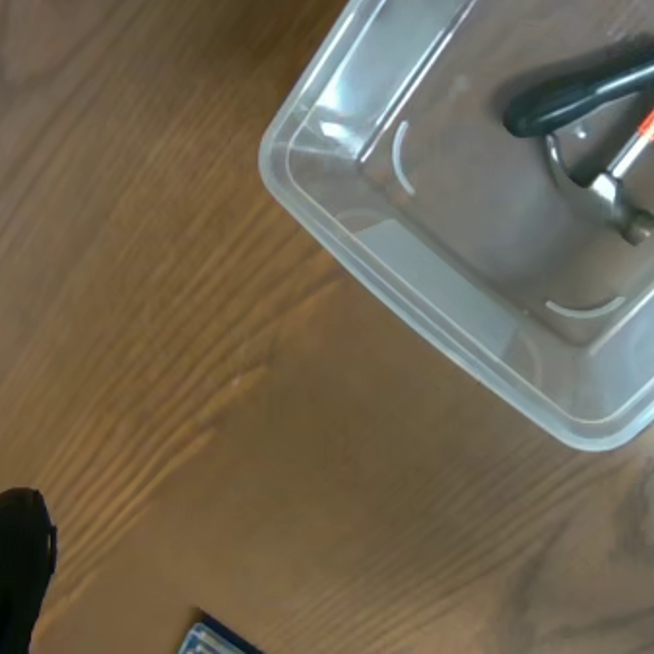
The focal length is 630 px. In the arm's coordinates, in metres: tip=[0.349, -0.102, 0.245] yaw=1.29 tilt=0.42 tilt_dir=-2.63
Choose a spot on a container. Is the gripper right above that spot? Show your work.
Container: at (585, 321)
Spot straight below the gripper: (502, 297)
Error right in the image ~ 0.042 m
Error up in the image ~ -0.011 m
Image right, in the arm's axes = (cos(yaw), sin(yaw)) = (cos(1.29), sin(1.29)) = (0.277, 0.961)
Image up, in the arm's axes = (-sin(yaw), cos(yaw)) = (-0.961, 0.277)
Move = error right * image right + error up * image up = 0.042 * (0.277, 0.961) + (-0.011) * (-0.961, 0.277) = (0.022, 0.037) m
New position = tip + move = (0.349, -0.102) + (0.022, 0.037) = (0.371, -0.065) m
Distance to move = sqrt(0.022**2 + 0.037**2) = 0.043 m
Lined up (within 0.02 m)? 0.043 >= 0.02, so no
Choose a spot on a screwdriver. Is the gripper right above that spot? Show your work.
Screwdriver: at (569, 98)
Spot straight below the gripper: (502, 297)
Error right in the image ~ 0.027 m
Error up in the image ~ 0.097 m
Image right, in the arm's axes = (cos(yaw), sin(yaw)) = (cos(1.29), sin(1.29)) = (0.277, 0.961)
Image up, in the arm's axes = (-sin(yaw), cos(yaw)) = (-0.961, 0.277)
Move = error right * image right + error up * image up = 0.027 * (0.277, 0.961) + 0.097 * (-0.961, 0.277) = (-0.086, 0.053) m
New position = tip + move = (0.349, -0.102) + (-0.086, 0.053) = (0.263, -0.049) m
Distance to move = sqrt((-0.086)**2 + 0.053**2) = 0.101 m
Lined up (within 0.02 m)? 0.101 >= 0.02, so no
